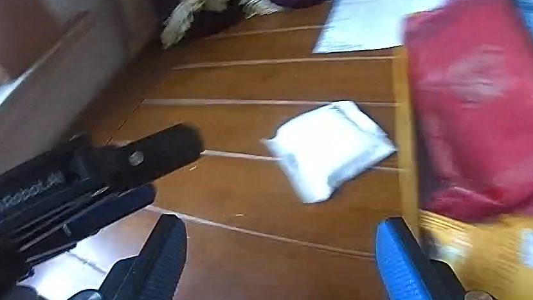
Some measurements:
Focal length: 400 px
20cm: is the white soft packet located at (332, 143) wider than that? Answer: Nope.
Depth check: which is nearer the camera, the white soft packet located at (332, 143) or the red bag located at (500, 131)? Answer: The red bag.
